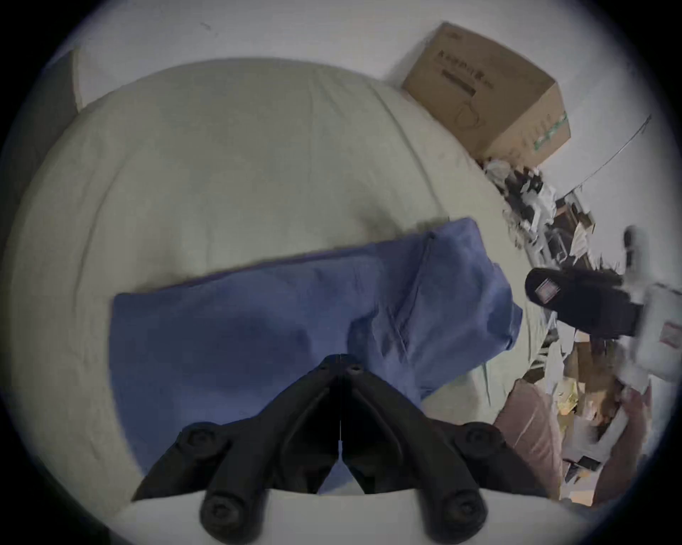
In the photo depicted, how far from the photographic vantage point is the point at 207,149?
0.604 feet

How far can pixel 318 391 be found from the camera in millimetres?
74

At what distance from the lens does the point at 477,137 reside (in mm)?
507

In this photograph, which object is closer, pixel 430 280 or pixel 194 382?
pixel 194 382

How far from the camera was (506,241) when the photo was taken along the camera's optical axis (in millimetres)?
377

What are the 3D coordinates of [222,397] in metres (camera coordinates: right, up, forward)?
(-0.085, -0.089, 0.110)

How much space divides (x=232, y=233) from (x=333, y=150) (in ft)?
0.612

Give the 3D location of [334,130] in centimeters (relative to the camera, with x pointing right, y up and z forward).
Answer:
(-1.1, 23.5, 27.9)

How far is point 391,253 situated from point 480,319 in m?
0.124

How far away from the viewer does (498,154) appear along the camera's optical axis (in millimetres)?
511

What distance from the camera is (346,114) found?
0.322m

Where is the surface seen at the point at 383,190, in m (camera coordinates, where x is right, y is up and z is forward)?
(0.056, 0.112, 0.253)

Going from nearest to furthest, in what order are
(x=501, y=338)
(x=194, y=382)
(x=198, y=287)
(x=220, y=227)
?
(x=194, y=382)
(x=198, y=287)
(x=220, y=227)
(x=501, y=338)

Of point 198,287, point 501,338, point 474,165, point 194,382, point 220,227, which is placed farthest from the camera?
point 474,165

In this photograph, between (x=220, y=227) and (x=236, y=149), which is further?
(x=236, y=149)

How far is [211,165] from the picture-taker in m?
0.177

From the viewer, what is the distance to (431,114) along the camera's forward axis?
625mm

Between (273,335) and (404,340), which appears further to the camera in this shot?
(404,340)

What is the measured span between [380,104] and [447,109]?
396 mm

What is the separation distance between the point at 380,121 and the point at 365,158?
19.6 cm

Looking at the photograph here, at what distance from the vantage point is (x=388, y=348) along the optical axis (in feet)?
0.526

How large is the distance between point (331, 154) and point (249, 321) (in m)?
0.236

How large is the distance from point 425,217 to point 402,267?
116 mm
